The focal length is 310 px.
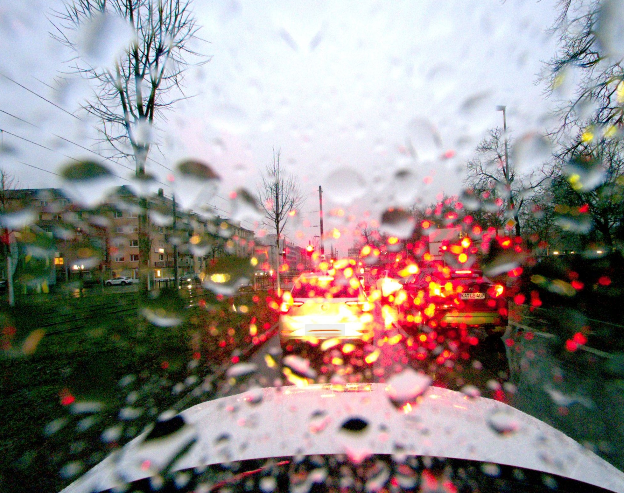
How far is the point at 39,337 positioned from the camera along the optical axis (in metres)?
7.98

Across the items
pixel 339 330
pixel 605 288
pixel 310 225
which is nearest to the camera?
pixel 339 330

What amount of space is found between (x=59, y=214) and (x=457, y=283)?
7733cm

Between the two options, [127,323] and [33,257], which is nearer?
[127,323]

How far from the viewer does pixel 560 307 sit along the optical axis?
918cm

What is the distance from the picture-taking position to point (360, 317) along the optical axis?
5.16m

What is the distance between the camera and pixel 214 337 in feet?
21.8

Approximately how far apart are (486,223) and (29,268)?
145 feet

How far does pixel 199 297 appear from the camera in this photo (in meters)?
18.8

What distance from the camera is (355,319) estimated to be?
514 cm

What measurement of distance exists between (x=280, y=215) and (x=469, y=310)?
10519 mm

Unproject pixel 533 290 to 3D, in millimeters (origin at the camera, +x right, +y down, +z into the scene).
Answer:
(8831, 1715, 11326)

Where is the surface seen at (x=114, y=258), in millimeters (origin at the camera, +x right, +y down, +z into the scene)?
(-37064, 2457, 62859)

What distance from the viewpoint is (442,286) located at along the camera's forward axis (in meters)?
5.95

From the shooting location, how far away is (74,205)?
216 ft

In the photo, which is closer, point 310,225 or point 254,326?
point 254,326

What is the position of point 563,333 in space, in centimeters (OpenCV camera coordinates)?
(559, 188, 618)

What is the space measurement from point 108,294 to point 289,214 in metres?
18.2

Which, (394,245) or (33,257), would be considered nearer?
(394,245)

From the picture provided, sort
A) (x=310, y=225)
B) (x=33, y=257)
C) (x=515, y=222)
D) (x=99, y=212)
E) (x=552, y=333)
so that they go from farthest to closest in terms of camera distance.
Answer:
(x=99, y=212), (x=33, y=257), (x=310, y=225), (x=515, y=222), (x=552, y=333)

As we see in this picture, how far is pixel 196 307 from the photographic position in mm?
12015

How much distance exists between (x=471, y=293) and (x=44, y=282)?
46148 mm

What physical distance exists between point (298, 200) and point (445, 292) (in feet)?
32.5
